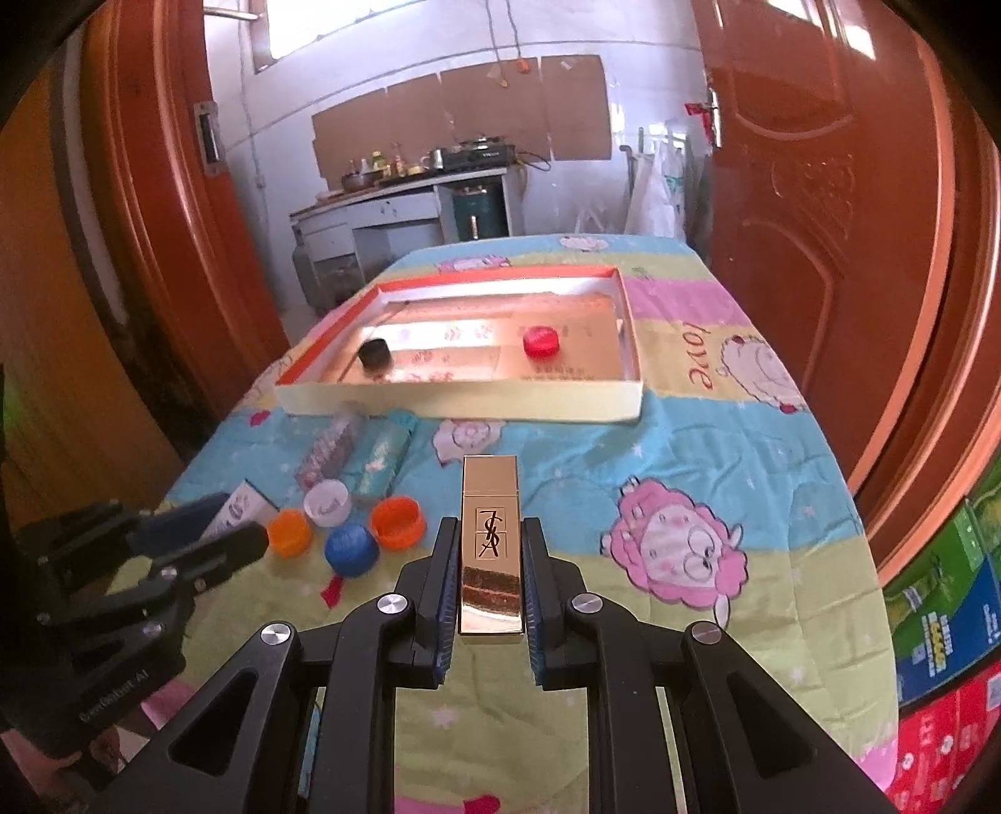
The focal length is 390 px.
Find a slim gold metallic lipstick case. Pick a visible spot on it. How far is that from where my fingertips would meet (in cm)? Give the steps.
Where the fingertips would meet: pixel (496, 535), depth ≈ 12.9 cm
Slim gold metallic lipstick case: pixel (492, 513), depth ≈ 11.4 cm
Forward = object depth - fingertip depth = 11.4 - 12.9 = -1.5 cm
Right of the fingertips ≈ -0.2 cm
Down from the fingertips ≈ -1.1 cm
Total distance = √(forward² + right² + down²) = √((-1.5)² + (-0.2)² + (-1.1)²) = 1.9 cm
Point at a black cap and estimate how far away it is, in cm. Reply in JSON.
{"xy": [373, 354], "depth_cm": 34.0}
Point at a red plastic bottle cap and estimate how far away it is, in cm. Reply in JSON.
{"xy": [540, 340], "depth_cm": 30.9}
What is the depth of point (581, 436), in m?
0.242
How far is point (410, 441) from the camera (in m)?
0.263
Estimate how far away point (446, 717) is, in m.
0.128
